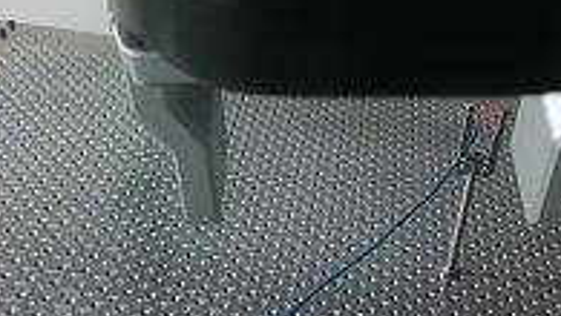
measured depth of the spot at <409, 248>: 79.9 cm.
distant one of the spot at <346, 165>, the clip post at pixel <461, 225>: The spot at <346, 165>.
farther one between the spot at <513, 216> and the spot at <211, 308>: The spot at <513, 216>.
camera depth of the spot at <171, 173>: 86.4 cm.
